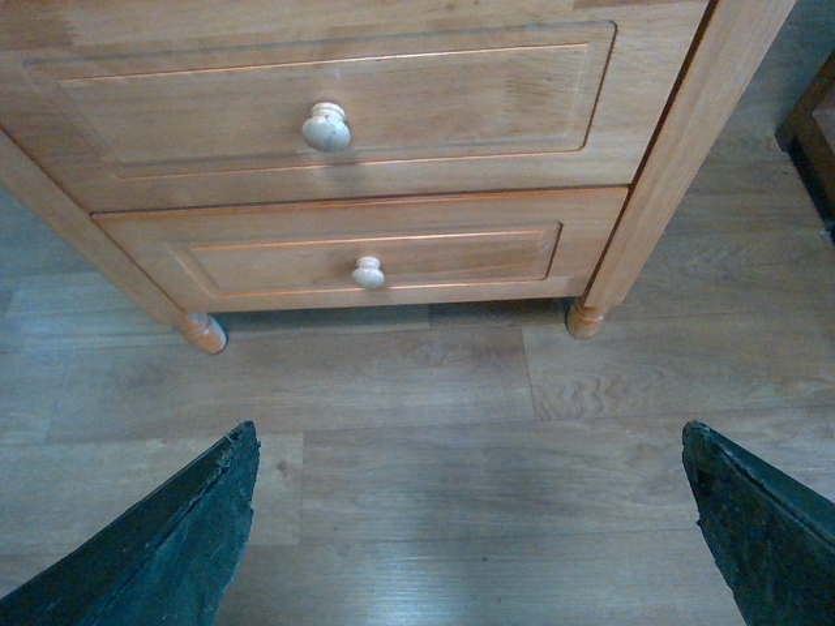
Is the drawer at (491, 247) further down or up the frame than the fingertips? up
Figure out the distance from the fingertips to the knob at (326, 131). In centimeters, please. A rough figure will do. 22 cm
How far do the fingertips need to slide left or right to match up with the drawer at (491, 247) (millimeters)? right 46 mm
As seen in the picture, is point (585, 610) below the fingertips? yes
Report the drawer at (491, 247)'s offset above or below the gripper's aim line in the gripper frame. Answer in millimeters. down 82 mm
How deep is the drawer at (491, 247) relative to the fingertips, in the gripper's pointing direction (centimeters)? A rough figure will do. 30 cm
